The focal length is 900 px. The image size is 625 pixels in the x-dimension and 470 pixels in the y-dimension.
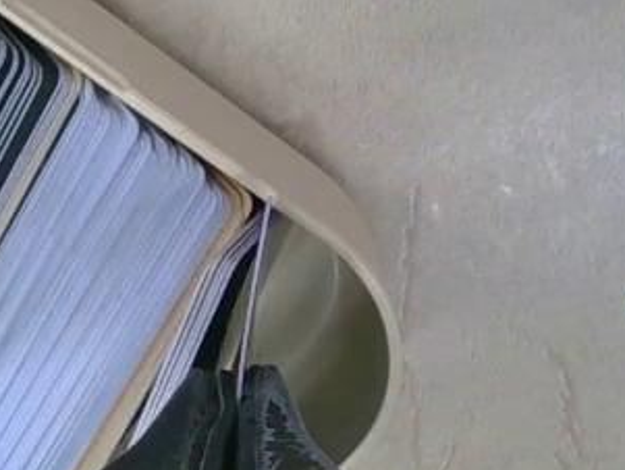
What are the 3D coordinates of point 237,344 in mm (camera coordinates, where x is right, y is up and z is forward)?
(-15, -22, 180)

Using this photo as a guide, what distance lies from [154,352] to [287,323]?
4.6 cm

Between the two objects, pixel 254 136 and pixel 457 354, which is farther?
pixel 457 354

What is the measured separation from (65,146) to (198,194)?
0.025m

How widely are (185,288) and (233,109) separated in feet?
0.133

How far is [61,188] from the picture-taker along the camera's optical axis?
0.160 meters

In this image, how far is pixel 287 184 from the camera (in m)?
0.170

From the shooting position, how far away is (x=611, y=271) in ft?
0.717

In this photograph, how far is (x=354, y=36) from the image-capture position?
19.4 cm

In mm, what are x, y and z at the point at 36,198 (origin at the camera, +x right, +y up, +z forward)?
(-50, 7, 161)

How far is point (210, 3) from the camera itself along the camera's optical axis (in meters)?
0.190

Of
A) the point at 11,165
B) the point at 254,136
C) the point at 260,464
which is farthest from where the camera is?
the point at 254,136

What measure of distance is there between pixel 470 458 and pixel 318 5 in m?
0.126

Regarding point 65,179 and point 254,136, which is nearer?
point 65,179

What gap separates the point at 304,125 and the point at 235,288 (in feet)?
0.150

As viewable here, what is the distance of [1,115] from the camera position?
0.155 m

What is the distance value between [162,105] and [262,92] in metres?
0.045

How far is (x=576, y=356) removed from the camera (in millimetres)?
228

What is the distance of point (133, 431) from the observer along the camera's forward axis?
17.9 cm

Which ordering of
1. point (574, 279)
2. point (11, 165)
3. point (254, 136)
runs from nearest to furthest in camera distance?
point (11, 165), point (254, 136), point (574, 279)

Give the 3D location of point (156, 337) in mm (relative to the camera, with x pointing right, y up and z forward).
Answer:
(-30, -20, 173)

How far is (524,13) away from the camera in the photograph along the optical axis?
0.193m

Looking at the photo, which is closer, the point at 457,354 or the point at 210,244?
the point at 210,244
